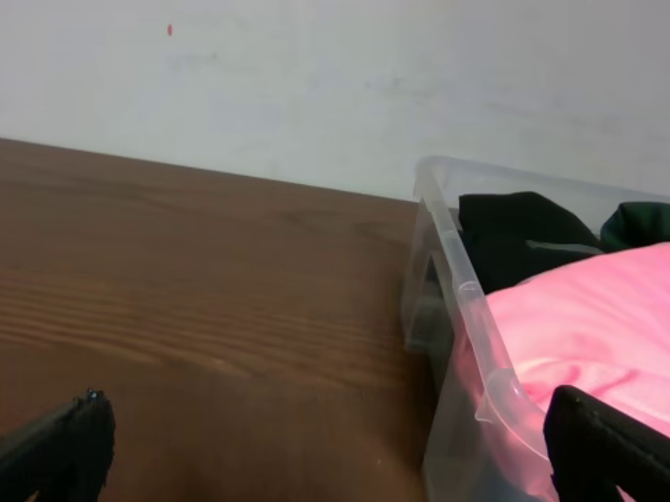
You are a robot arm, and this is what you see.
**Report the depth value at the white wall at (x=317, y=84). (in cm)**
About 55.9 cm

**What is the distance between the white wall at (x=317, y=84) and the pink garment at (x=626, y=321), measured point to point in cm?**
About 44.3 cm

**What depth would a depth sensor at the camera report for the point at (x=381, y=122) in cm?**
About 58.4 cm

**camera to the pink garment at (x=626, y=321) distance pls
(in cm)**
About 22.5 cm

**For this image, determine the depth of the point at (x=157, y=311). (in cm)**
About 35.7 cm

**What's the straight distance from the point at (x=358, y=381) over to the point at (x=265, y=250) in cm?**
About 18.5 cm

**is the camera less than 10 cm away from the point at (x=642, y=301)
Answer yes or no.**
No

